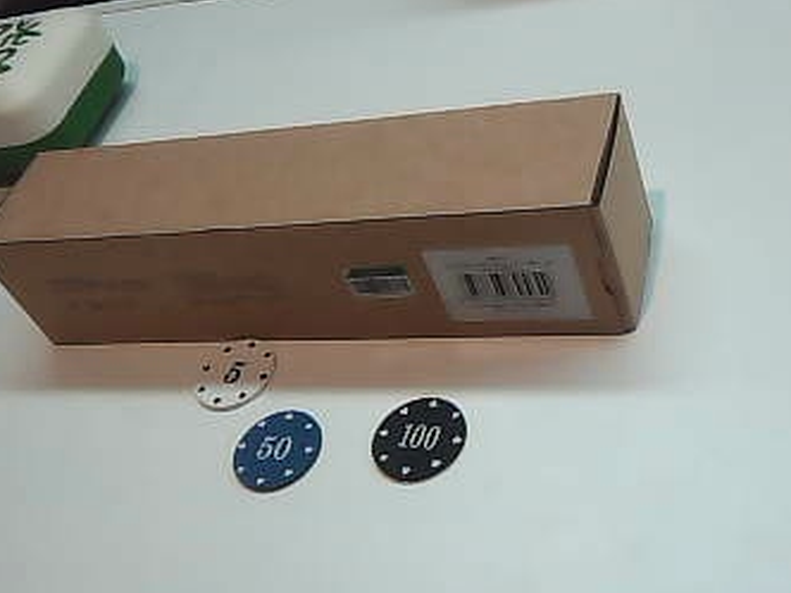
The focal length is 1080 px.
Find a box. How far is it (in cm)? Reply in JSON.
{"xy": [463, 222], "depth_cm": 39.8}
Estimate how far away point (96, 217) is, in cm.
46.9
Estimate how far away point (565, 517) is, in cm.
37.8
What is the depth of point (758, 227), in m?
0.436
